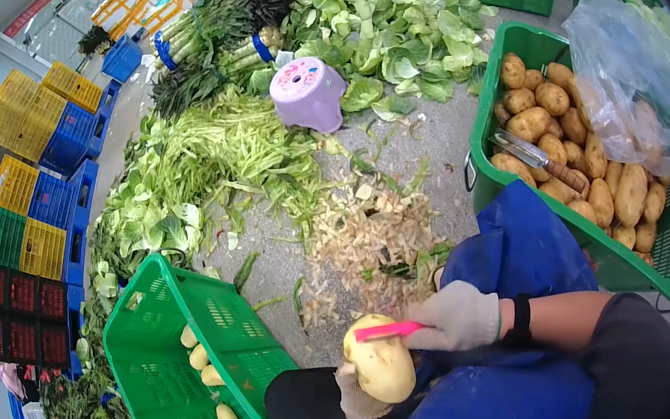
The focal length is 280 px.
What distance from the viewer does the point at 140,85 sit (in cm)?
200.5

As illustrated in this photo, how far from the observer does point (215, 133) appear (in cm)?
102.3

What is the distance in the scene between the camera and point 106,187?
1641mm

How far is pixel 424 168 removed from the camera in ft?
2.827

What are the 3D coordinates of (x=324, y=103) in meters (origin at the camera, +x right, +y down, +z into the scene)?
(-0.028, -0.363, 0.922)

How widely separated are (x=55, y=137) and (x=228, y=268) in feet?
7.675

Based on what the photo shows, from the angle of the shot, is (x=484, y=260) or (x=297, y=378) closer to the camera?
(x=484, y=260)

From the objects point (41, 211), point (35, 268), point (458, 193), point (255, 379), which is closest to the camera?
point (255, 379)

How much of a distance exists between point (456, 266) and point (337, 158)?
0.637 m

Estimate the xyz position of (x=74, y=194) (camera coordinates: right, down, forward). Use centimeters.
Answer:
(-219.4, -13.3, 163.9)

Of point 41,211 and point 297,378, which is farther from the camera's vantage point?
point 41,211

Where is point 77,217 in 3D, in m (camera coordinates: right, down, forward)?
(-2.034, 0.063, 1.560)

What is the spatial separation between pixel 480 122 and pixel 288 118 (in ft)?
2.308

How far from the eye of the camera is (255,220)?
3.376 ft

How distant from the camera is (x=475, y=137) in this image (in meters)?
0.460

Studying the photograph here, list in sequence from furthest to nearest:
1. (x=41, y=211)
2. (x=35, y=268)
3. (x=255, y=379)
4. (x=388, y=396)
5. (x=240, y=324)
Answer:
(x=41, y=211), (x=35, y=268), (x=240, y=324), (x=255, y=379), (x=388, y=396)

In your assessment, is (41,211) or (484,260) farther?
(41,211)

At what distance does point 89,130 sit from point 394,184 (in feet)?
9.397

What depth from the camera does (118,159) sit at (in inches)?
66.04

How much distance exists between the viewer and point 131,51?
2.125 meters

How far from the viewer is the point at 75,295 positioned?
127.7 cm

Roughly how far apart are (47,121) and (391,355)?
2958mm

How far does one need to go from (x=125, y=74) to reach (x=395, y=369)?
11.023 feet
